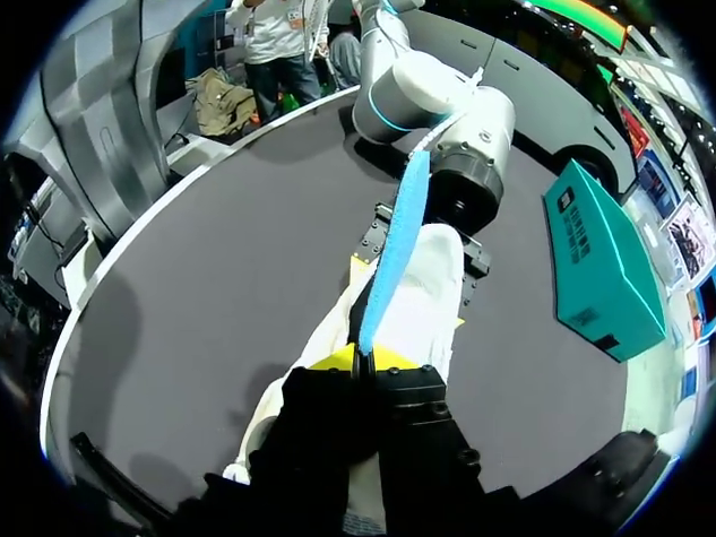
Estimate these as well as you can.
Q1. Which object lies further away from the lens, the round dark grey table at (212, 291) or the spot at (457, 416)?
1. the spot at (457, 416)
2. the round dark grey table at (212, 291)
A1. 2.

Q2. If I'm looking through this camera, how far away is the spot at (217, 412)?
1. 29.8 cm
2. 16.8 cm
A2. 2.

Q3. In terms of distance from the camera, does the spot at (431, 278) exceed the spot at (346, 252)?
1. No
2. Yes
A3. 1.

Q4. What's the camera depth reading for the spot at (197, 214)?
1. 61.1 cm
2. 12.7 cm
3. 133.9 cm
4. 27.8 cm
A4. 4.

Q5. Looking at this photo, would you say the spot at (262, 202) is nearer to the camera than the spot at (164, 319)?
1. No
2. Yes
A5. 1.

